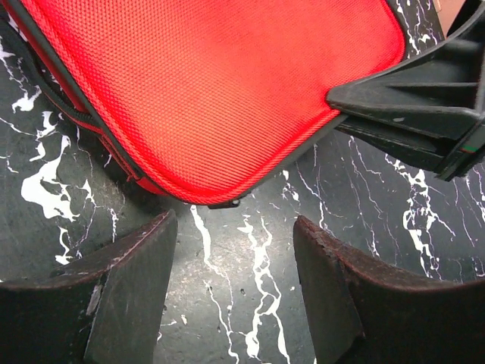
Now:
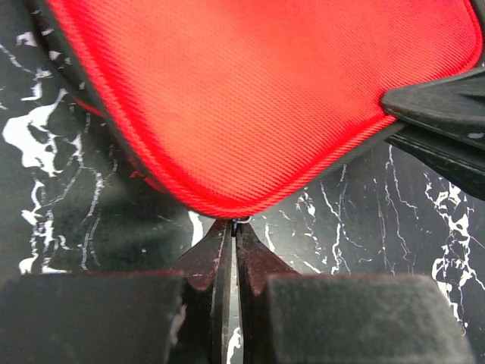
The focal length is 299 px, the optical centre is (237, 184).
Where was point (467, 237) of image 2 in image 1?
[425, 188]
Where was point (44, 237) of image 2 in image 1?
hidden
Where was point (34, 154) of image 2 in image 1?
[52, 205]
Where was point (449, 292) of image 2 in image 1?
[419, 236]
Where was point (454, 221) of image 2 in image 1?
[413, 176]
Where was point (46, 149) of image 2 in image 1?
[62, 199]
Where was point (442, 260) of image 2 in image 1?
[410, 211]
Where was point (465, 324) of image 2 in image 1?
[437, 259]
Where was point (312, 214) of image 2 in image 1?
[297, 199]
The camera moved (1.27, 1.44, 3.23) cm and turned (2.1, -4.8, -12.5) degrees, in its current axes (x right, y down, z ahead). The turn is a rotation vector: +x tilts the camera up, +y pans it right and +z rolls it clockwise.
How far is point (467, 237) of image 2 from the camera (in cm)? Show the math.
Match in image 1: (425, 188)
Lens distortion: small
With the camera's turn undone = (425, 188) rotated by (-2.1, 4.8, 12.5) degrees = (456, 245)
Shift in x = 456 - 467 = -11 px
Pixels from centre = 456 - 237 = 219 px
Depth = (focal length × move right - pixels from centre × move ahead) / shift = (299 × 1.27 - 219 × 3.23) / (-11) = (379.73 - 707.37) / (-11) = -327.64 / (-11) = 29.8 cm
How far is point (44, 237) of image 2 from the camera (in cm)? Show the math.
Match in image 1: hidden, so can't triangulate
Depth by eye ≈ 17.5 cm
